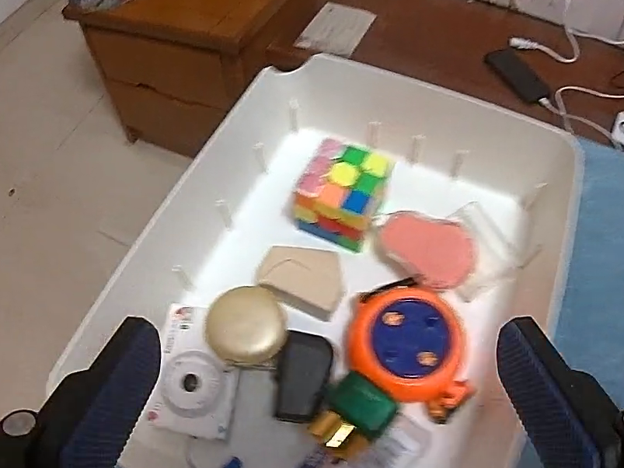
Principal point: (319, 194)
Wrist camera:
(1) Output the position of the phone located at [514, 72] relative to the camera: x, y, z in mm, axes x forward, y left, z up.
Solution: 905, -392, 251
